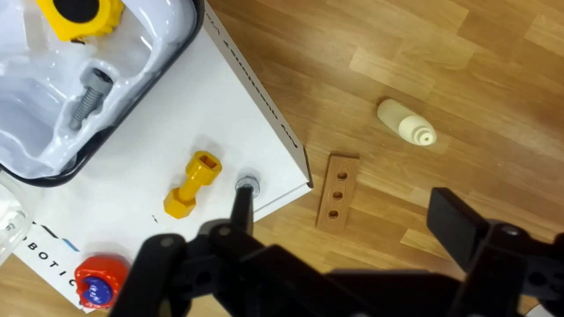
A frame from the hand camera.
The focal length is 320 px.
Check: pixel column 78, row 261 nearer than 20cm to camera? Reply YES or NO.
NO
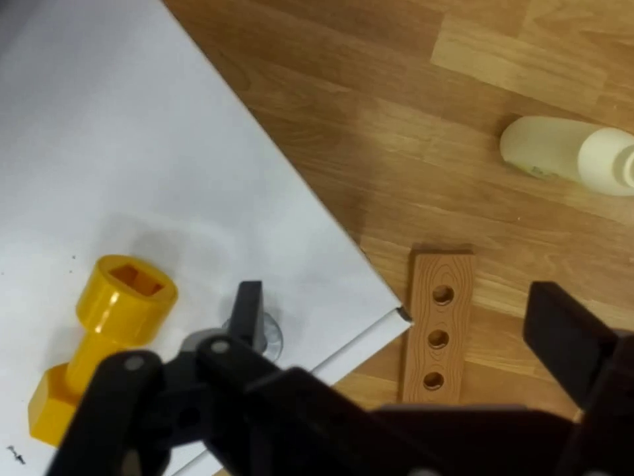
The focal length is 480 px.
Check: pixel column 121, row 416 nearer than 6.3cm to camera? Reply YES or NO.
NO
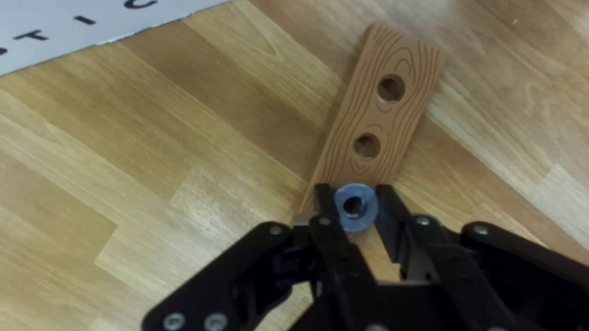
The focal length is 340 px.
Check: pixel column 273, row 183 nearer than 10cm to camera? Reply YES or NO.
NO
